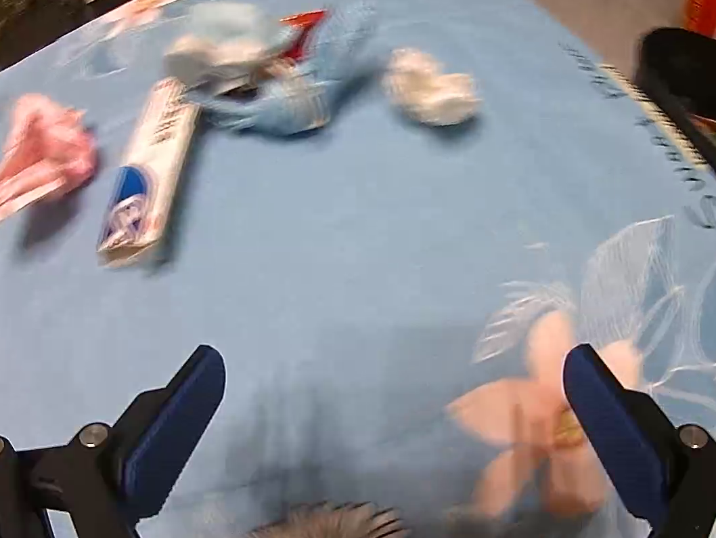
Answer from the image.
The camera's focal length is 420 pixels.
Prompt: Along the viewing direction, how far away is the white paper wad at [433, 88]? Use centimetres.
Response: About 22.0 cm.

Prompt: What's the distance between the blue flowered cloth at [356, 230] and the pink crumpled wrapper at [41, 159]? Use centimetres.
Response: 22.7 cm or so.

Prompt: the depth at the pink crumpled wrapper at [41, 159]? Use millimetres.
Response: Approximately 206 mm.

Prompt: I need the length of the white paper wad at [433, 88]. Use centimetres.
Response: My estimate is 5.6 cm.

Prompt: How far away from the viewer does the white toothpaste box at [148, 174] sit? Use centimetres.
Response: Close to 20.4 cm.

